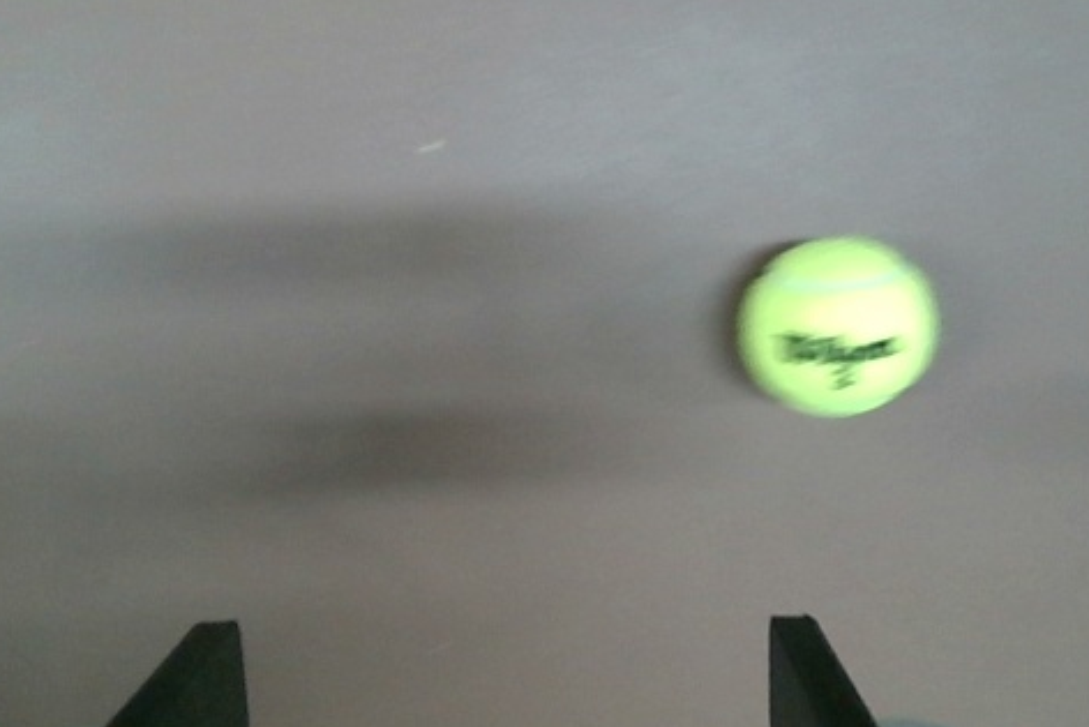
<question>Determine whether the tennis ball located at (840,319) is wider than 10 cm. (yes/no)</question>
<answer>No.</answer>
